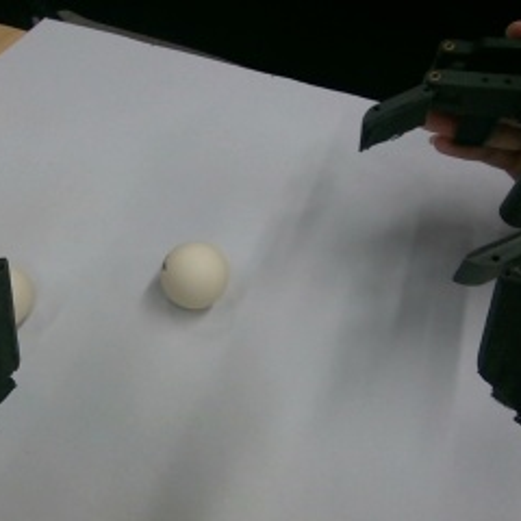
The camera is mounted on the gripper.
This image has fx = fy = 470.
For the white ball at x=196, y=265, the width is 0.039m.
